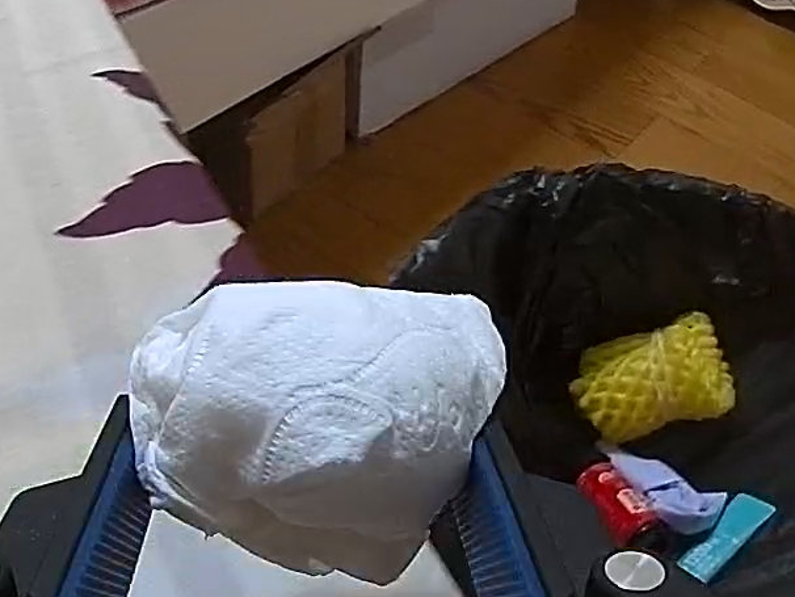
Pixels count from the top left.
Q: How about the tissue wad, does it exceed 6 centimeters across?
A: No
